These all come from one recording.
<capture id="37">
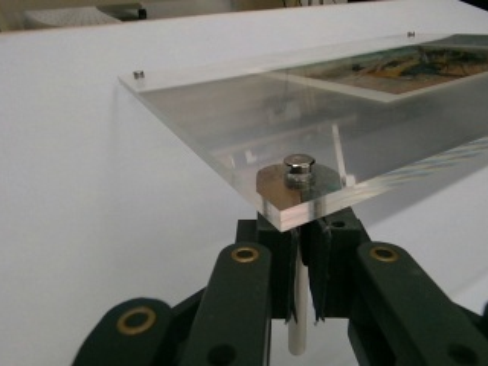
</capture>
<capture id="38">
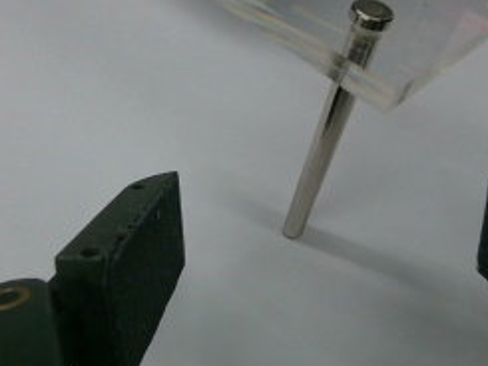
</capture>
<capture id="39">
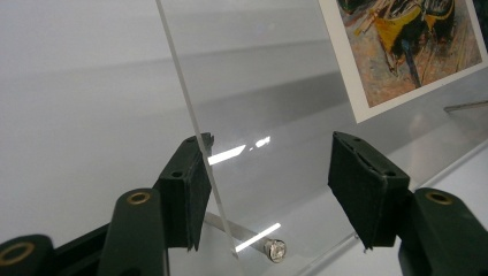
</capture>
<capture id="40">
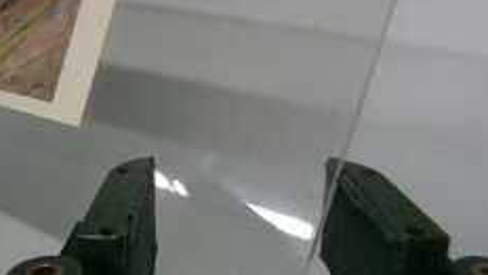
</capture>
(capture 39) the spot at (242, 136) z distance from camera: 0.191 m
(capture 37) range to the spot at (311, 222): 0.085 m
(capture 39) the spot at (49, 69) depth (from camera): 0.181 m
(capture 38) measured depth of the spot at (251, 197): 0.137 m
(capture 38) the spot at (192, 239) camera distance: 0.132 m
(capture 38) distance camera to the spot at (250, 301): 0.122 m
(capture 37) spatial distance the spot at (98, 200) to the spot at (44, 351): 0.077 m
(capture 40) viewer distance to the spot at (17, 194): 0.210 m
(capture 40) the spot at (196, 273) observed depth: 0.171 m
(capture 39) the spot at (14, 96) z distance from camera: 0.162 m
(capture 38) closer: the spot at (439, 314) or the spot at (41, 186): The spot at (439, 314)
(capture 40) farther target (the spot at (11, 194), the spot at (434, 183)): The spot at (11, 194)
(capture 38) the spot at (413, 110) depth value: 0.150 m
